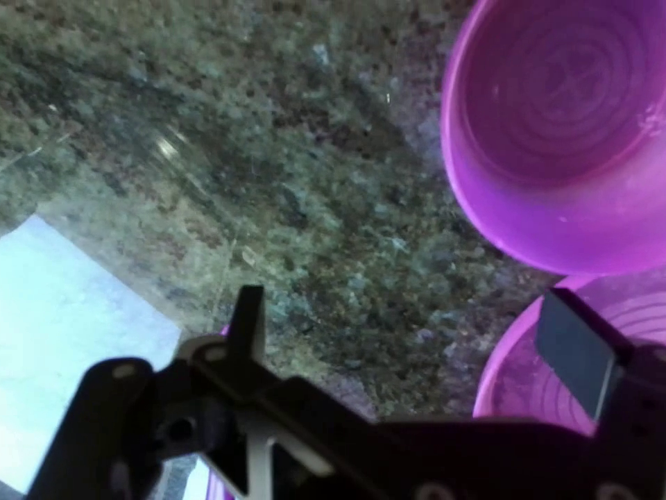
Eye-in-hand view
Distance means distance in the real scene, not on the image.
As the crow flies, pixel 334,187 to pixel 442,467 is 0.15 m.
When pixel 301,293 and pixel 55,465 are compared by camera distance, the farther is pixel 301,293.
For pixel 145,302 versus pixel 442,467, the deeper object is pixel 145,302.
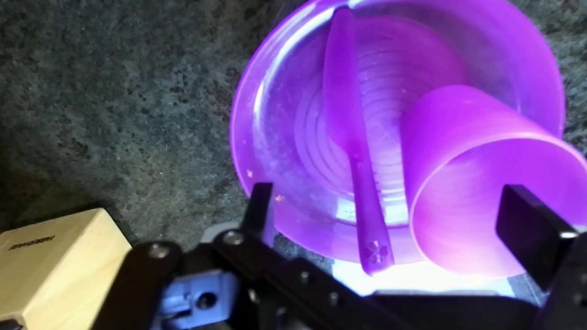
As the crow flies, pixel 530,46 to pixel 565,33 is 0.08 m.
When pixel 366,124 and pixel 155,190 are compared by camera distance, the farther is pixel 155,190.
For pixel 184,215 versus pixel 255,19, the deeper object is pixel 184,215.
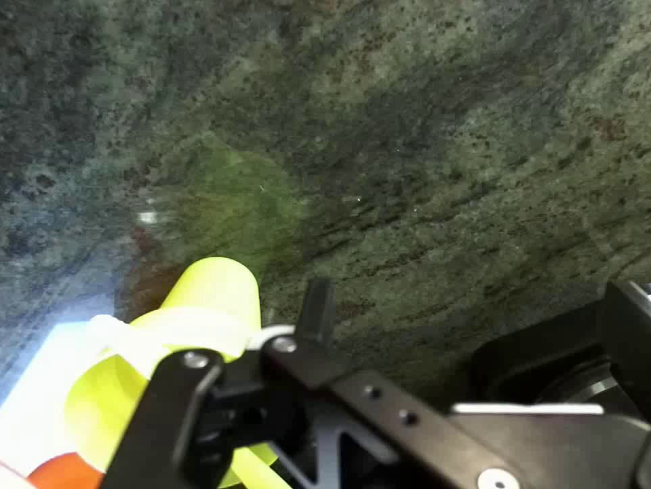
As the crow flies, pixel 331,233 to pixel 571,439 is 0.30 m.
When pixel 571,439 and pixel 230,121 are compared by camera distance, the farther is pixel 230,121.
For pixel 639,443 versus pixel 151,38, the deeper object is pixel 151,38.
